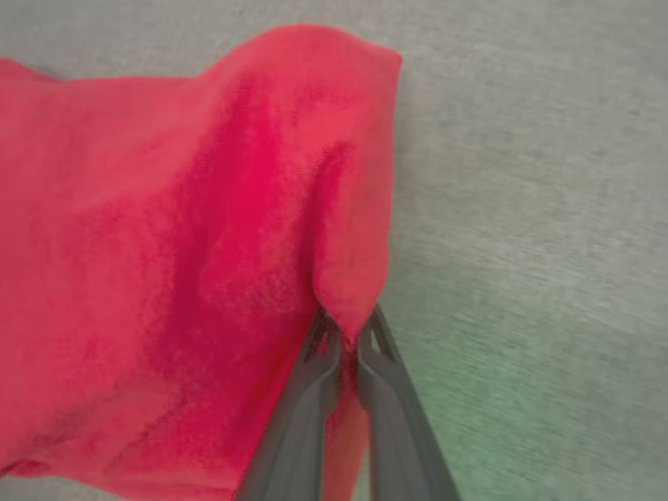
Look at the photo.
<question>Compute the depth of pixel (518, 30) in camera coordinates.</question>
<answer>I'd estimate 0.131 m.</answer>
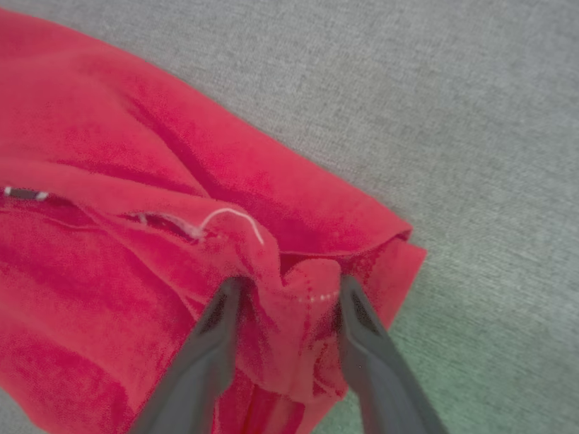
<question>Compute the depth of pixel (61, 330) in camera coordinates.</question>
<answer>I'd estimate 0.130 m.</answer>
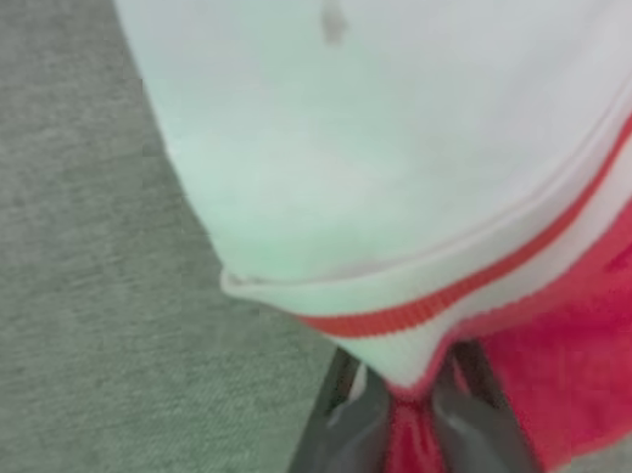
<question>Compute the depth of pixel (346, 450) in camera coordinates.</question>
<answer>I'd estimate 0.073 m.</answer>
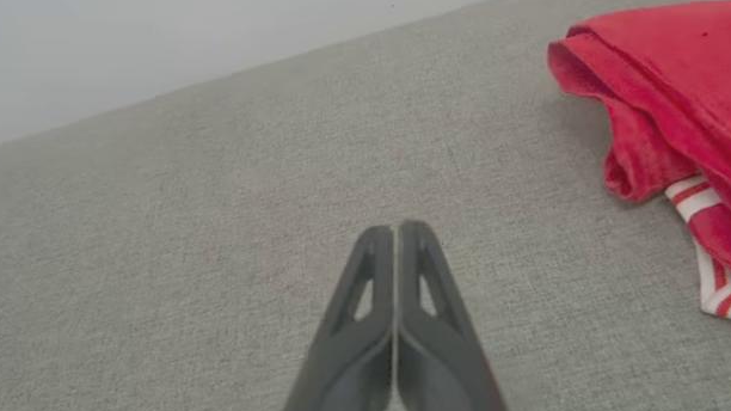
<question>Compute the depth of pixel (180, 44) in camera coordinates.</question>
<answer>I'd estimate 0.611 m.</answer>
